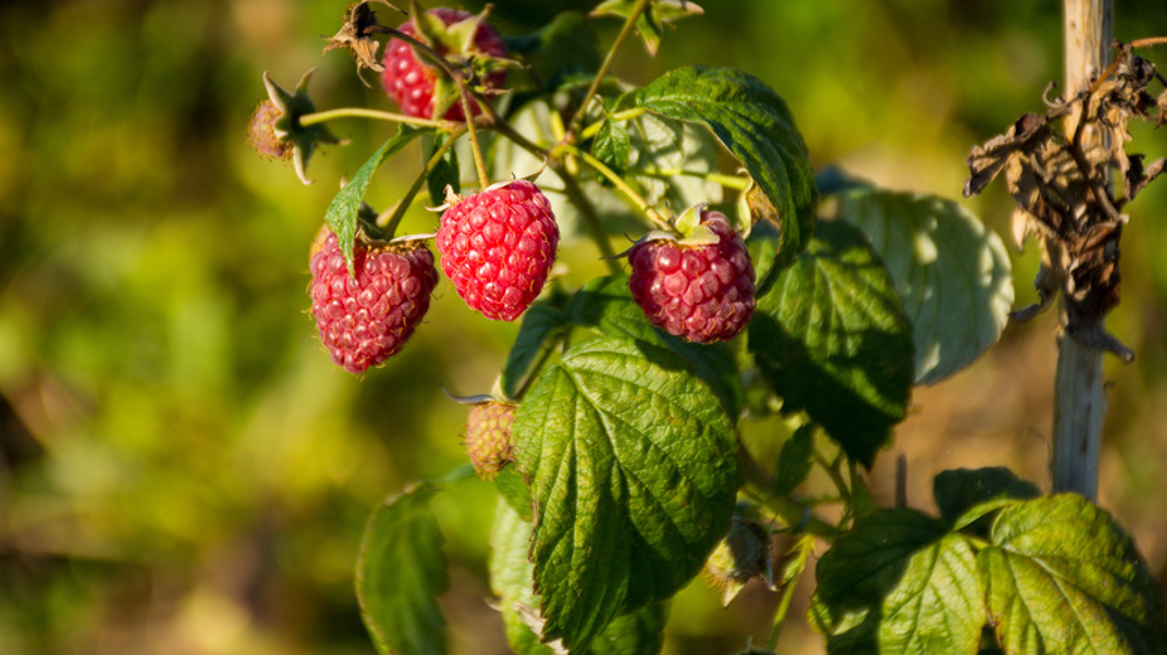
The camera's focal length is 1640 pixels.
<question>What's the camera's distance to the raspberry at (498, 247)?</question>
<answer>Around 8.9 in</answer>
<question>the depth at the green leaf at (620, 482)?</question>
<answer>Around 8.9 in</answer>
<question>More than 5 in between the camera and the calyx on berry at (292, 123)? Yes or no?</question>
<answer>Yes</answer>
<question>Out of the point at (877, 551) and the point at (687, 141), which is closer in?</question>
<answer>The point at (877, 551)</answer>
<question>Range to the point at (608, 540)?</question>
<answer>Around 8.9 in</answer>
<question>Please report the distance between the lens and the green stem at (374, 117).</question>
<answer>Around 10.2 in</answer>
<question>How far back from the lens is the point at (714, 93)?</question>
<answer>Around 9.1 in</answer>
